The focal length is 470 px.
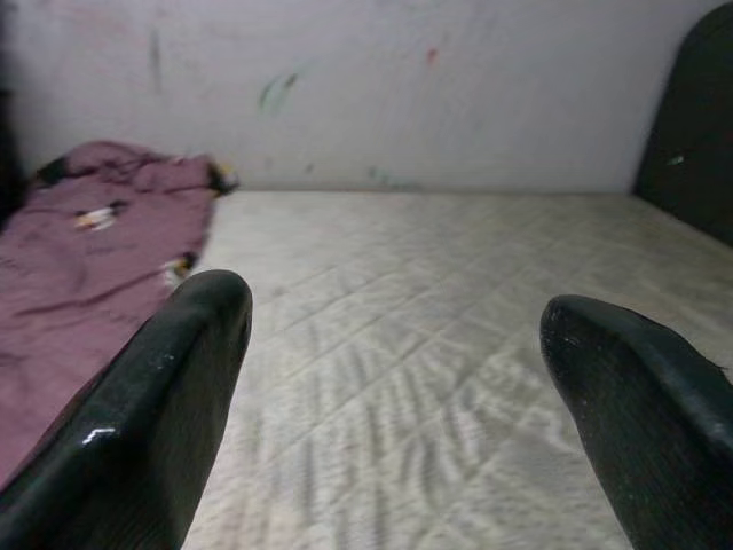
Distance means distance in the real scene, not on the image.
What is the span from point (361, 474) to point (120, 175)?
1.019 meters

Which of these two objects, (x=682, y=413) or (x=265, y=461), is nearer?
(x=682, y=413)

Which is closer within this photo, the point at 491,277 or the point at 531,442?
the point at 531,442

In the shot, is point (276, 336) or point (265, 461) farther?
point (276, 336)

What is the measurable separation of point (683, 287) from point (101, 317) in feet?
3.636

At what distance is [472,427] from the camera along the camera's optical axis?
60.2 cm

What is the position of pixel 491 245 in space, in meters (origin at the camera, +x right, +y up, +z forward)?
(0.286, 0.064, 1.098)

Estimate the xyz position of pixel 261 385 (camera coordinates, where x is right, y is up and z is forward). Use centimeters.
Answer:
(-15.2, -15.7, 64.7)

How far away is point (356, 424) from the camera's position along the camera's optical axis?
596mm

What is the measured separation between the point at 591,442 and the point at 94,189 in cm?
128.3

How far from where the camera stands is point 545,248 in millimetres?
1104

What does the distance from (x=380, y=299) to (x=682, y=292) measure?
62.6 cm

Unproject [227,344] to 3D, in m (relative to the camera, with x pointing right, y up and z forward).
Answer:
(-0.027, -0.013, 0.088)

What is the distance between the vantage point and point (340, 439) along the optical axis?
57.4 cm

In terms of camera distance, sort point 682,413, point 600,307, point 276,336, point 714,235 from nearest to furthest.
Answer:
1. point 682,413
2. point 600,307
3. point 276,336
4. point 714,235

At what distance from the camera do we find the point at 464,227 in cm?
118.7

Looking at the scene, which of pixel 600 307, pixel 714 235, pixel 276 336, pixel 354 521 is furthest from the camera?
pixel 714 235

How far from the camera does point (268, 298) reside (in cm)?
84.3

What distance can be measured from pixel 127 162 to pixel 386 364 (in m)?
0.925

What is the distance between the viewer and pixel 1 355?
0.639m

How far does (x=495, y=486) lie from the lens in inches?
20.77

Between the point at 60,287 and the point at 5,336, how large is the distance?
5.63 inches

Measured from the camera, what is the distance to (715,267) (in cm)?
106.2
